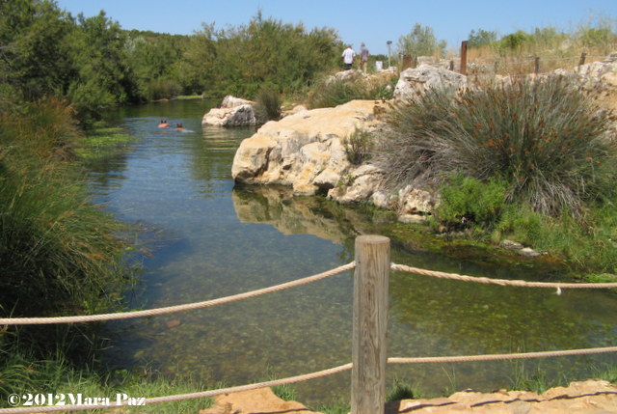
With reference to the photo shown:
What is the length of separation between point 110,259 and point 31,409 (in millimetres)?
2702

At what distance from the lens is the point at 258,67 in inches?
1305

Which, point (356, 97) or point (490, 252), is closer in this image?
point (490, 252)

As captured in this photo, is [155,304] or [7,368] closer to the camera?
[7,368]

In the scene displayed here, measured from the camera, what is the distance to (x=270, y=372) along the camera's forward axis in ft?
14.5

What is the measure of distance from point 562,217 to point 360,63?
2138 centimetres

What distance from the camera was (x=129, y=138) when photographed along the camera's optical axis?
19109 millimetres

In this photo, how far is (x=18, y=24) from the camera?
68.7 feet

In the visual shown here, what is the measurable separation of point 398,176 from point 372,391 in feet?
21.0

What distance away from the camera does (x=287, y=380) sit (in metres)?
3.15

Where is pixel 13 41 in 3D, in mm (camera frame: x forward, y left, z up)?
(20094, 10887, 6074)

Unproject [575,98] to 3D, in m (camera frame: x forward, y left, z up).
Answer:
(8.08, -3.95, 1.60)

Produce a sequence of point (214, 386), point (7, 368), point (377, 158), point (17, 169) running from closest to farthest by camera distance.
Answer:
1. point (7, 368)
2. point (214, 386)
3. point (17, 169)
4. point (377, 158)

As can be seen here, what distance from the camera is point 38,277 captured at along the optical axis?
446 centimetres

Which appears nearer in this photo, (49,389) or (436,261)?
(49,389)

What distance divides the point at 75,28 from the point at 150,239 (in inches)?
1371

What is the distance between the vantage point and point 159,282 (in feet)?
20.5

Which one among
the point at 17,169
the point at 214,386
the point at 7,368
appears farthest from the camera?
the point at 17,169

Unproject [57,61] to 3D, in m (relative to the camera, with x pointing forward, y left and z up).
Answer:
(22.69, 10.45, 6.06)

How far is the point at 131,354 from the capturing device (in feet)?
15.3

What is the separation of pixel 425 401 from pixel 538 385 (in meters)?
1.03

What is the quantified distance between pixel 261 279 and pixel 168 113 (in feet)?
85.9

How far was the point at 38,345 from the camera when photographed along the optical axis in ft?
13.3
